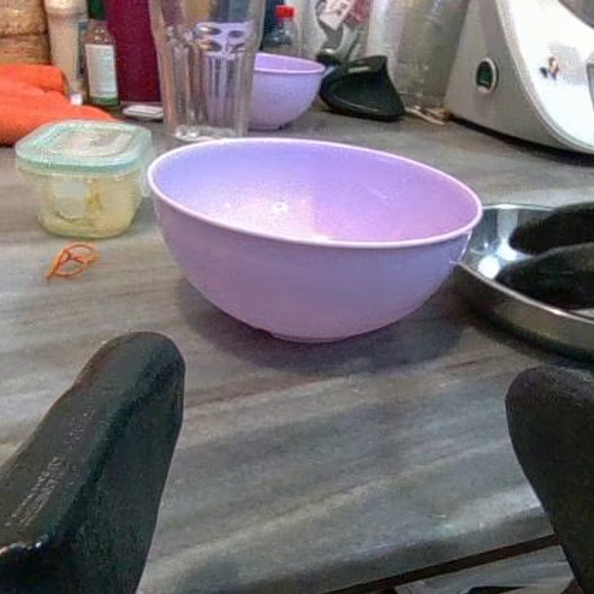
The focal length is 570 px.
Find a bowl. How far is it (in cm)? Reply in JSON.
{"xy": [333, 251], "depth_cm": 18.9}
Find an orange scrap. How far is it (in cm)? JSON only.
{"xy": [75, 258], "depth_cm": 29.6}
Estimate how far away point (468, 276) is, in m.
0.274
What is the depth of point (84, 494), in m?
0.061
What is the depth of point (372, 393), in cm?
22.8
